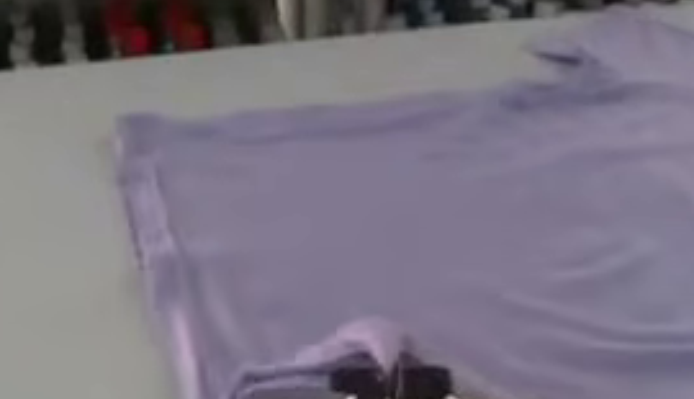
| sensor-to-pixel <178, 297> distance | 0.406 m |
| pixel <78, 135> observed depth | 0.535 m |
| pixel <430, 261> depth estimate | 0.434 m |
